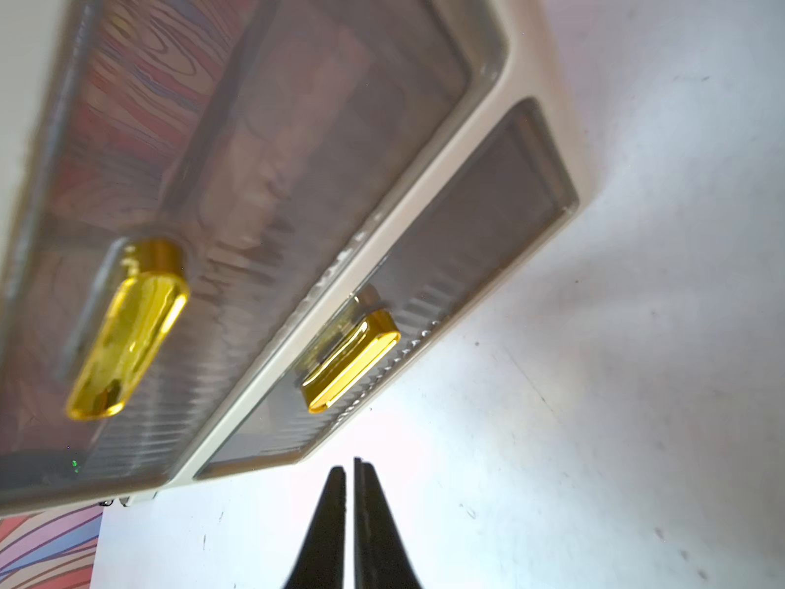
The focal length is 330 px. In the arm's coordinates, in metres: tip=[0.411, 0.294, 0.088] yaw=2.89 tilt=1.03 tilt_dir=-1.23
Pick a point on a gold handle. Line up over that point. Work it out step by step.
Gold handle: pixel (371, 338)
Going straight down, the gripper lands at: (471, 461)
Offset right in the picture ≈ -0.006 m
Offset up in the picture ≈ 0.042 m
Picture right, in the arm's axes = (cos(yaw), sin(yaw)) = (cos(2.89), sin(2.89)) = (-0.969, 0.249)
Picture up, in the arm's axes = (-sin(yaw), cos(yaw)) = (-0.249, -0.969)
Move = offset right × picture right + offset up × picture up = -0.006 × (-0.969, 0.249) + 0.042 × (-0.249, -0.969) = (-0.005, -0.042) m
New position = tip + move = (0.411, 0.294) + (-0.005, -0.042) = (0.406, 0.252) m
Distance to move = √((-0.005)² + (-0.042)²) = 0.042 m
Lined up before the move (within 0.02 m)? 0.042 ≥ 0.02, so no
